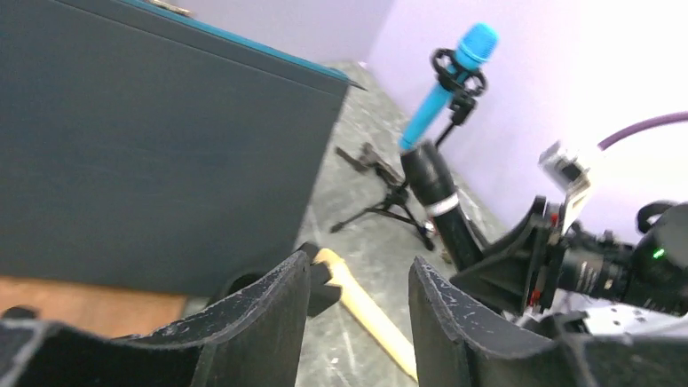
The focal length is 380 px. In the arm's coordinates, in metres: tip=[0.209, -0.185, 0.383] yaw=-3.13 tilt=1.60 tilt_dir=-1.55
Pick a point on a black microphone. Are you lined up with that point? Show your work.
Black microphone: at (430, 181)
Spot straight below the gripper: below the picture
Error right in the picture ≈ 0.115 m
Error up in the picture ≈ 0.194 m
Picture right, in the arm's axes = (cos(yaw), sin(yaw)) = (cos(-3.13), sin(-3.13)) = (-1.000, -0.012)
Picture up, in the arm's axes = (-sin(yaw), cos(yaw)) = (0.012, -1.000)
Move = error right × picture right + error up × picture up = 0.115 × (-1.000, -0.012) + 0.194 × (0.012, -1.000) = (-0.113, -0.195) m
New position = tip + move = (0.209, -0.185) + (-0.113, -0.195) = (0.096, -0.380) m
Length of the move = √((-0.113)² + (-0.195)²) = 0.225 m
Lined up (within 0.02 m)? 0.225 ≥ 0.02, so no
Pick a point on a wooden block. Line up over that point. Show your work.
Wooden block: at (111, 311)
Spot straight below the gripper: below the picture
Error right in the picture ≈ -0.145 m
Error up in the picture ≈ 0.107 m
Picture right, in the arm's axes = (cos(yaw), sin(yaw)) = (cos(-3.13), sin(-3.13)) = (-1.000, -0.012)
Picture up, in the arm's axes = (-sin(yaw), cos(yaw)) = (0.012, -1.000)
Move = error right × picture right + error up × picture up = -0.145 × (-1.000, -0.012) + 0.107 × (0.012, -1.000) = (0.146, -0.105) m
New position = tip + move = (0.209, -0.185) + (0.146, -0.105) = (0.355, -0.290) m
Length of the move = √(0.146² + (-0.105)²) = 0.180 m
Lined up already (within 0.02 m)? 0.180 ≥ 0.02, so no
